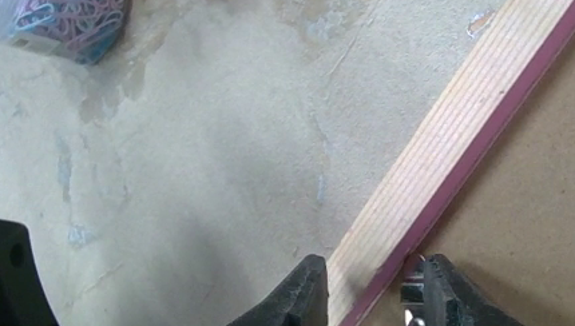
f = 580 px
(1) From where the camera is, is the surface at x=570, y=60 the more distant one compared to the surface at x=32, y=124?
Solution: no
(2) What is the depth value of the rail at x=500, y=63? No need to be exact. Use a full sentence. Answer "N/A" if you can't see it.
Solution: The rail at x=500, y=63 has a depth from the camera of 5 in.
(3) Tell me the distance between the camera and the surface at x=249, y=32. No need to be exact. Use a full sentence.
Solution: Seen from the camera, the surface at x=249, y=32 lies at a depth of 9 in.
